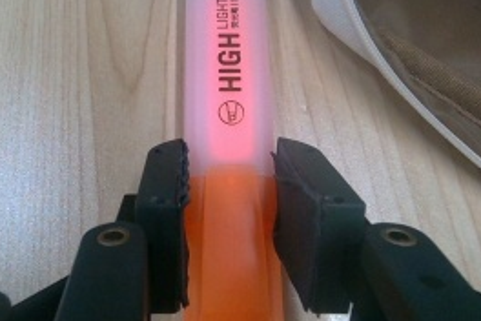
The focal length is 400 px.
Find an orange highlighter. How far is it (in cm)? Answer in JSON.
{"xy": [232, 314], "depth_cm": 7.6}
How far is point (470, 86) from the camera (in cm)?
11.0
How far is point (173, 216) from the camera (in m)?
0.069
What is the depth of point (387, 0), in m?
0.121
